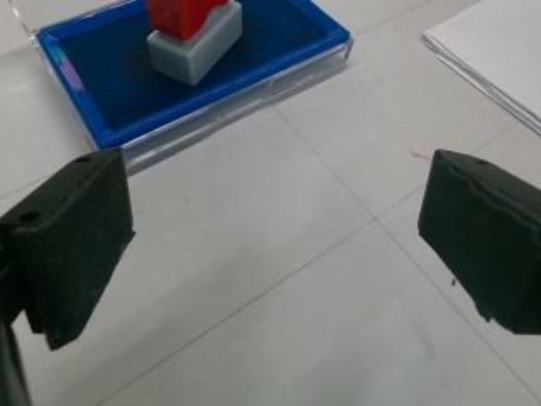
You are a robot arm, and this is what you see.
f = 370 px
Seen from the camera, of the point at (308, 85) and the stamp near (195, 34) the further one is the point at (308, 85).
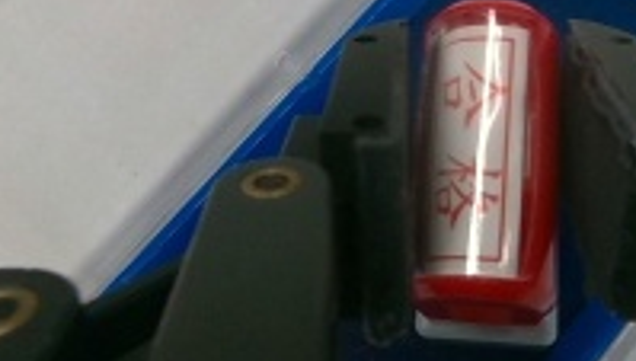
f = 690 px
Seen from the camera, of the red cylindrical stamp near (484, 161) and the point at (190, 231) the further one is the point at (190, 231).
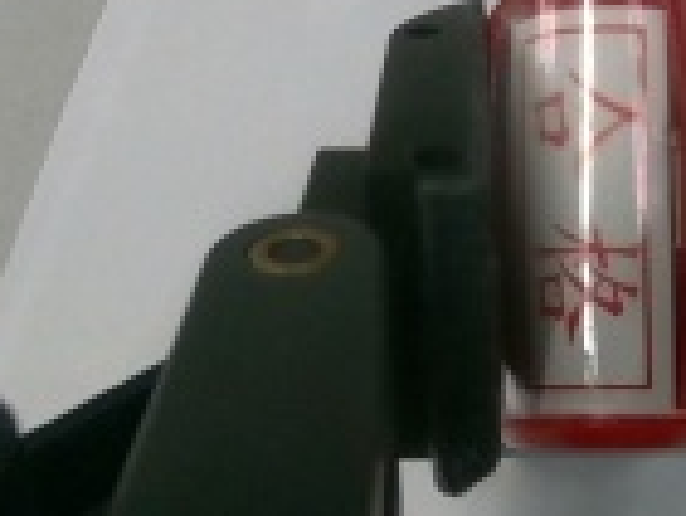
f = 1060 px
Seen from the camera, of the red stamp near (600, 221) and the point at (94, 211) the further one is the point at (94, 211).
